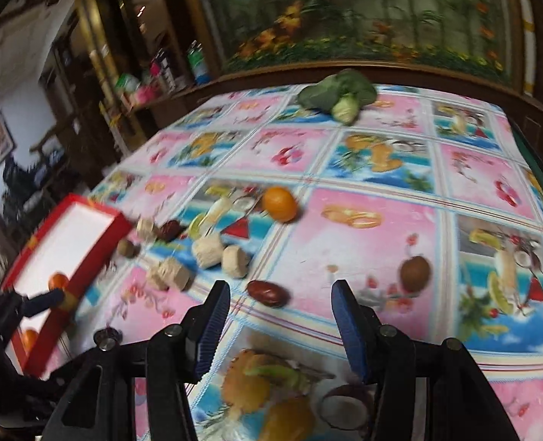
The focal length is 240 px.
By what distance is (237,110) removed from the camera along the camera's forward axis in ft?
1.631

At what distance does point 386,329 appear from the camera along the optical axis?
72 mm

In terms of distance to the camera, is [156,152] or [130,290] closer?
[130,290]

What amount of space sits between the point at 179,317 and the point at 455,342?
0.590 feet

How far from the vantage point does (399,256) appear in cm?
15.9

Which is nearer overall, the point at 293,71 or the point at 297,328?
the point at 297,328

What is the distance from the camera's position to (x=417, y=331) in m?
0.116

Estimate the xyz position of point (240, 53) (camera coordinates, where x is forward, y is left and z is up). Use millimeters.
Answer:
(1172, 199, 1033)

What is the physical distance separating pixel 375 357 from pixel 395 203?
167mm

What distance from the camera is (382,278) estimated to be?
0.495 ft

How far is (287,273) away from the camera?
17.4cm

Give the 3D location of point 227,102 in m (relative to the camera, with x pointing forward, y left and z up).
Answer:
(0.560, 0.119, 0.312)

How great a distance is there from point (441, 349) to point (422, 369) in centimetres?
1.1

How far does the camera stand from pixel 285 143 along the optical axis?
327mm

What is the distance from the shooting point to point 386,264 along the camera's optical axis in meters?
0.158

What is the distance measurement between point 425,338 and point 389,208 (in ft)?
0.395

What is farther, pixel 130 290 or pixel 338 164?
pixel 338 164

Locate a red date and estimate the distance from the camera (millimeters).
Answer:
(268, 293), 151 millimeters
